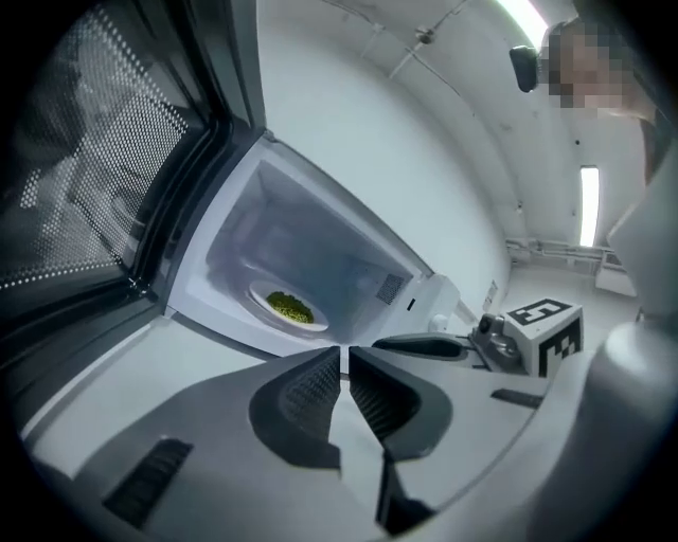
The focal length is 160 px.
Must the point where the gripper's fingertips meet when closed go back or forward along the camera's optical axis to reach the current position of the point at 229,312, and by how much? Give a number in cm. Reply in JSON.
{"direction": "forward", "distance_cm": 5.8}

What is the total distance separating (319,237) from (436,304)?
0.329 meters

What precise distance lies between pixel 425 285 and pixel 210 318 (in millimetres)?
331

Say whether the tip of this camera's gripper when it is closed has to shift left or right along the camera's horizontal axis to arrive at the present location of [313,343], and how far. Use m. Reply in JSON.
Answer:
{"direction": "left", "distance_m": 0.049}

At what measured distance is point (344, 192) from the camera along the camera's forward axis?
0.612ft

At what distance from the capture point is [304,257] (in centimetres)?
44.0

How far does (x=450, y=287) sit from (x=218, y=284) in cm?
38.8

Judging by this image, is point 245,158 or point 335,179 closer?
point 245,158

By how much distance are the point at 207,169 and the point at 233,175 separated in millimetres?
39

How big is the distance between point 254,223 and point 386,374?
0.417 metres

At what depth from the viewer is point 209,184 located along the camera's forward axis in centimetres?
10.9

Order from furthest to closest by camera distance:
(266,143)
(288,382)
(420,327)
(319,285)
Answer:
(319,285) → (420,327) → (266,143) → (288,382)

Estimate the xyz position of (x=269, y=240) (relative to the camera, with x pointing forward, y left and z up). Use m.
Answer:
(0.399, 0.188, 0.081)

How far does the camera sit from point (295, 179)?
0.164 m

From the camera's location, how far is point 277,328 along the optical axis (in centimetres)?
20.4

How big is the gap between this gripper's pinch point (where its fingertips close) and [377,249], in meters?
0.155

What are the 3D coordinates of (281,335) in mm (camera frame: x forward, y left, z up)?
(198, 79, -85)

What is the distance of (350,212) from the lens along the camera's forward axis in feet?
0.640

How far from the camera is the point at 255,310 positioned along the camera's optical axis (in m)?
0.206

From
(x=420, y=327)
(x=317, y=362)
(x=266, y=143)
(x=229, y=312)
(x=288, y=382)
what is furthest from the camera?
(x=420, y=327)

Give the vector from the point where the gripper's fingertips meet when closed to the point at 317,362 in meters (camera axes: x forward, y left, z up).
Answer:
(-0.026, 0.021, 0.001)

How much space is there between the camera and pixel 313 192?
0.573 feet

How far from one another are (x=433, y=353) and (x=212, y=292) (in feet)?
0.927

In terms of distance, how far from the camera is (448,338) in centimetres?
15.2

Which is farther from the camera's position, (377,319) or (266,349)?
(377,319)

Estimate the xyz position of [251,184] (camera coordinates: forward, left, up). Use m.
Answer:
(0.176, 0.115, 0.112)

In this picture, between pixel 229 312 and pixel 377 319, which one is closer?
pixel 229 312
